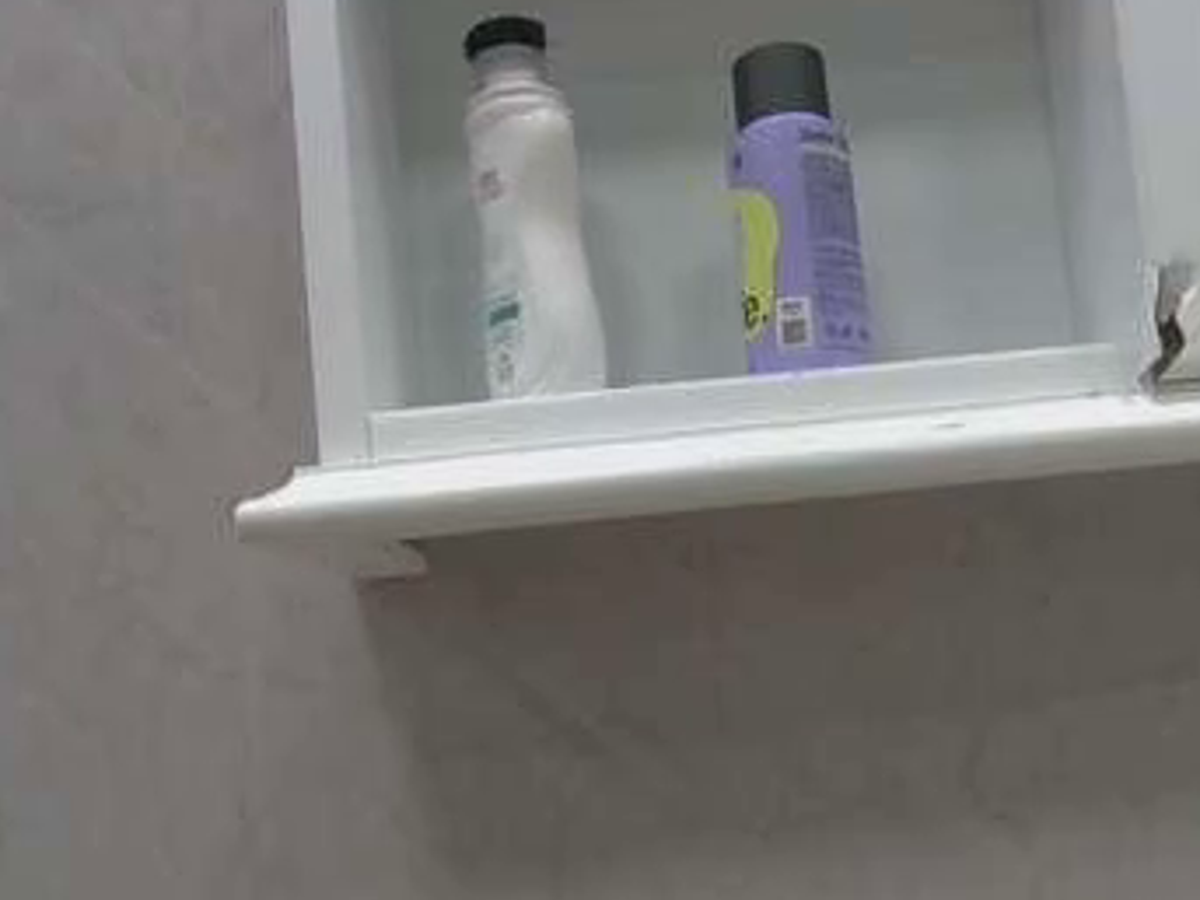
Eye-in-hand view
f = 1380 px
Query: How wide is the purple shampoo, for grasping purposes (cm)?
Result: Somewhere near 4.2 centimetres.
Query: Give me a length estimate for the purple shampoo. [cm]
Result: 11.9 centimetres, roughly.
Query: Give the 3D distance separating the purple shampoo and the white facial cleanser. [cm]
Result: Approximately 9.5 centimetres.
